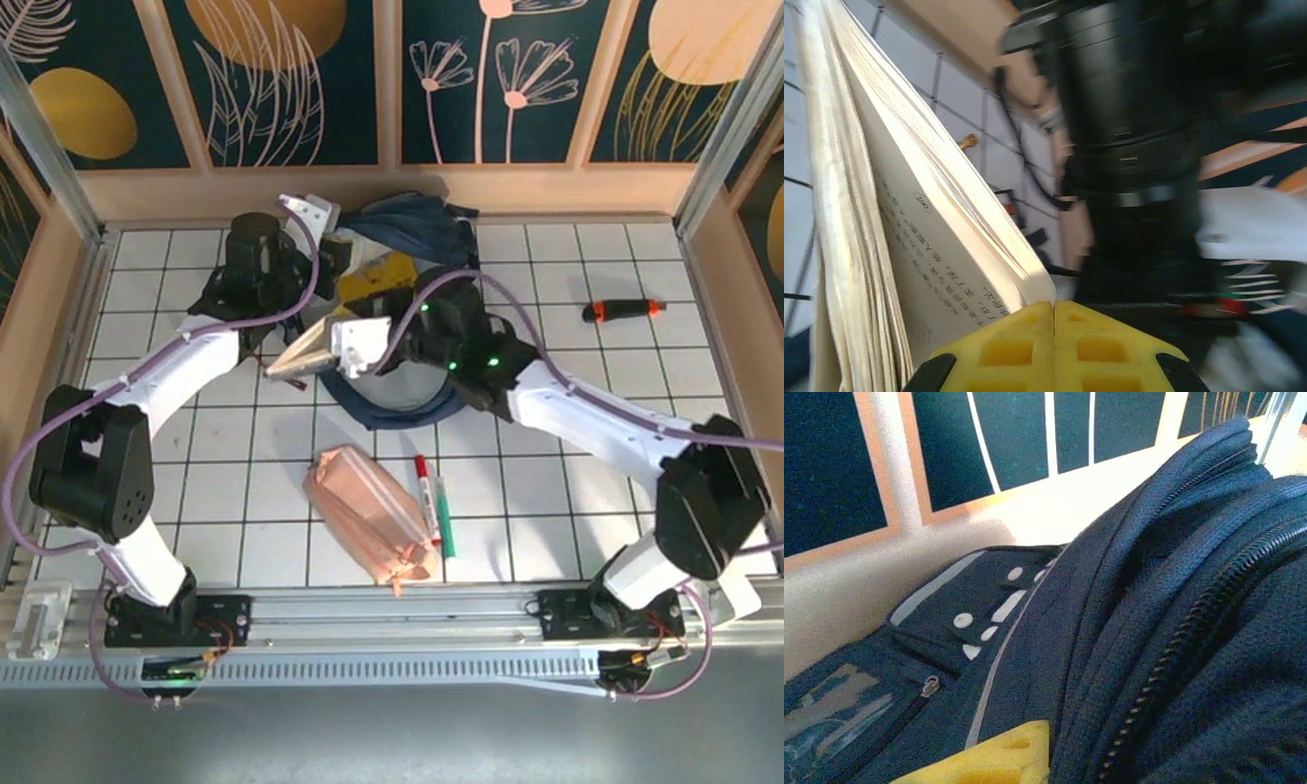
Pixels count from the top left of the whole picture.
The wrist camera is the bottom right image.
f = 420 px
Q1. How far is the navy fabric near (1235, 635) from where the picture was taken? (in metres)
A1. around 0.073 m

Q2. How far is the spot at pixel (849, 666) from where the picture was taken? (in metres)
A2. around 0.350 m

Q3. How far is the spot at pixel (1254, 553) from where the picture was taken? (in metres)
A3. around 0.078 m

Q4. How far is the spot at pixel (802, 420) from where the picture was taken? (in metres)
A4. around 0.301 m

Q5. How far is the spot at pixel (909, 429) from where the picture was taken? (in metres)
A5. around 0.347 m

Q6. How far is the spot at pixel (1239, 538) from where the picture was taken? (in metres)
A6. around 0.080 m

